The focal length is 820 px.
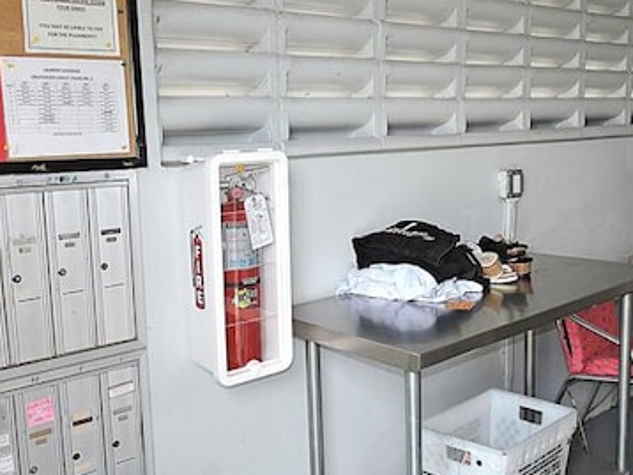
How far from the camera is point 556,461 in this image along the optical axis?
9.06 ft

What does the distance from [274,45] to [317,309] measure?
2.71ft

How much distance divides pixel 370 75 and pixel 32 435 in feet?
5.02

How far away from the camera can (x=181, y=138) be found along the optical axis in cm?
241

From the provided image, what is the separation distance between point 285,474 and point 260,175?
3.23ft

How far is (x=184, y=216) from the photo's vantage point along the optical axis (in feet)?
7.74

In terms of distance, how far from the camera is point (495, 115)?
3.29 m

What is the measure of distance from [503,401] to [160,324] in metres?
1.41

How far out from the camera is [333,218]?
2.74 metres

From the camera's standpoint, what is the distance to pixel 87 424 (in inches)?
88.1

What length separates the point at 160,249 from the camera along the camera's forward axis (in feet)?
7.68

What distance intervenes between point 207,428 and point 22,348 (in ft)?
2.06

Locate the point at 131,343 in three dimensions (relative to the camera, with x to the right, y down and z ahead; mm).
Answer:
(-502, 291, 2305)

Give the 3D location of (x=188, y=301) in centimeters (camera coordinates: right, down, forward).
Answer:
(-36, 18, 239)

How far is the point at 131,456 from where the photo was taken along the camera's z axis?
2328mm

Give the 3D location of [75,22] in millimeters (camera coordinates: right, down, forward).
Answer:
(-598, -539, 2122)

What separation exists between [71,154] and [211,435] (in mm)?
931

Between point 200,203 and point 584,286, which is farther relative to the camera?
point 584,286

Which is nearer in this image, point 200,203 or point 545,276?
point 200,203

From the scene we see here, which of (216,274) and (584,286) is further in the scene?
(584,286)

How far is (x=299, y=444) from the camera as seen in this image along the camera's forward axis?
2714 millimetres
